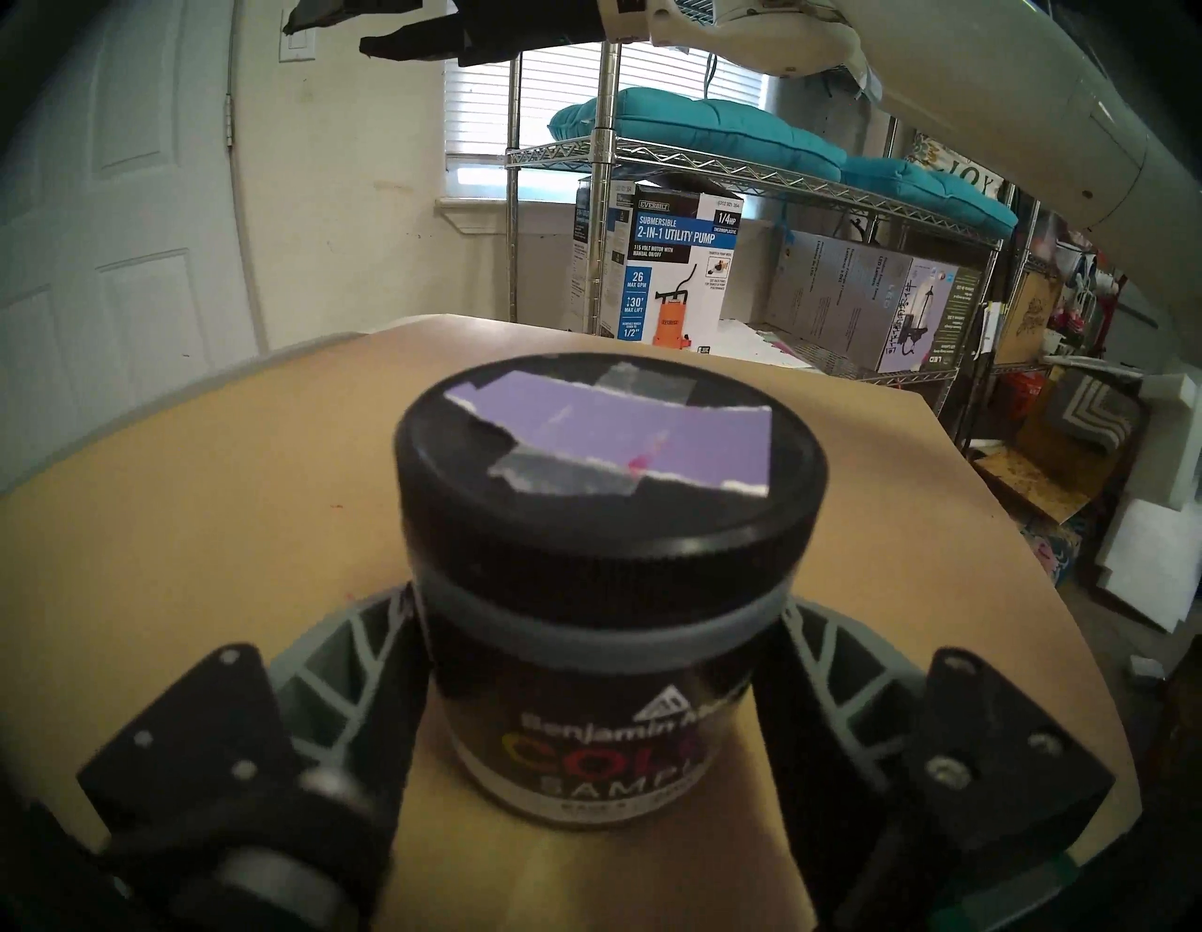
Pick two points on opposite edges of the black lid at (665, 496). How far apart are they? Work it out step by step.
Physical size ≈ 5.9 cm
Opposite edges: (397, 468), (816, 513)
Size in pixels = √((816 - 397)² + (513 - 468)²) = 421 px
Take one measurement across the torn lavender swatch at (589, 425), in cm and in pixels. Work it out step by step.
Physical size ≈ 5.0 cm
Opposite edges: (464, 408), (769, 451)
Size in pixels = √((769 - 464)² + (451 - 408)²) = 308 px
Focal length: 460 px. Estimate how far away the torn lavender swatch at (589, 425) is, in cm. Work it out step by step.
Depth = focal length · physical size / size in pixels = 460 · 5.0 / 308 = 7.5 cm
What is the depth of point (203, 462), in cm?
18.6
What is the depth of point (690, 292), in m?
0.739
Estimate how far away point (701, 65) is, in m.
1.012
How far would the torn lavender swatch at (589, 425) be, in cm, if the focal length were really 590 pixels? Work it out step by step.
Depth = focal length · physical size / size in pixels = 590 · 5.0 / 308 = 9.6 cm
